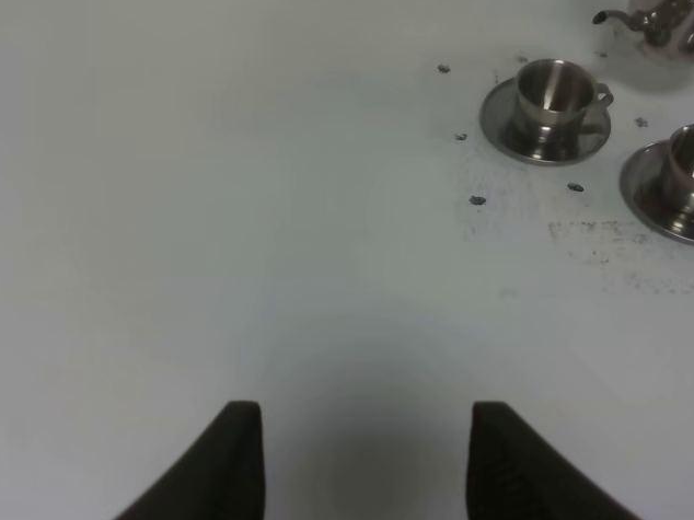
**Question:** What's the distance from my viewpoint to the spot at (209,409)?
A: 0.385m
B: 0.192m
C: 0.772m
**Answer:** A

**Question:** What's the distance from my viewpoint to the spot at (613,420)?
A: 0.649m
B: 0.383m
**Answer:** B

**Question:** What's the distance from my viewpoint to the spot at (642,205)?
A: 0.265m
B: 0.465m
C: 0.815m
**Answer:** B

